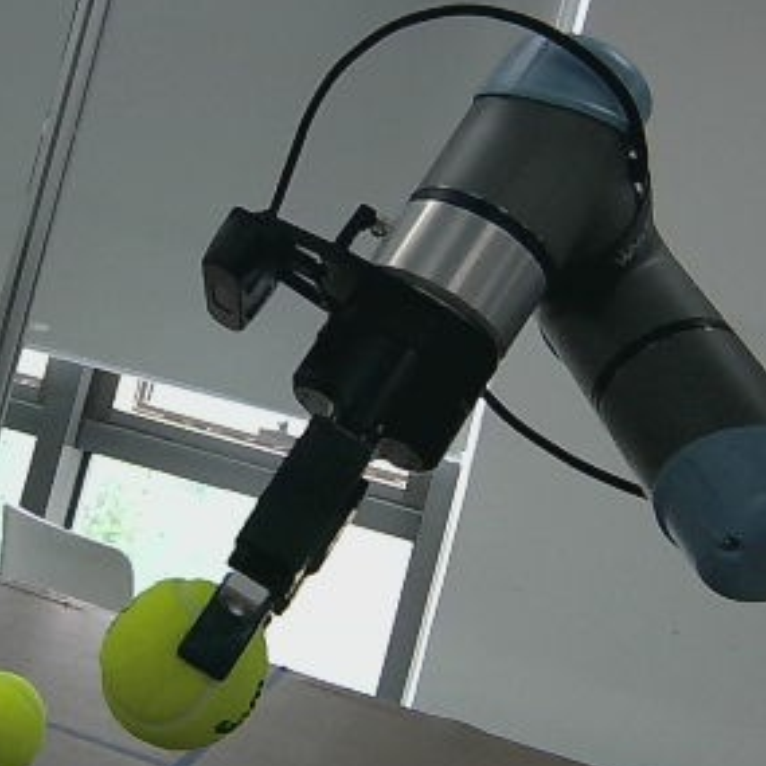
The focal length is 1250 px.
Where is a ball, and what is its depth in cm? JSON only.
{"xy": [162, 700], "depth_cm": 56.7}
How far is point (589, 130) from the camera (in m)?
0.551
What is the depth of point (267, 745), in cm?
99.9
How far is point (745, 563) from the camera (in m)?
0.526
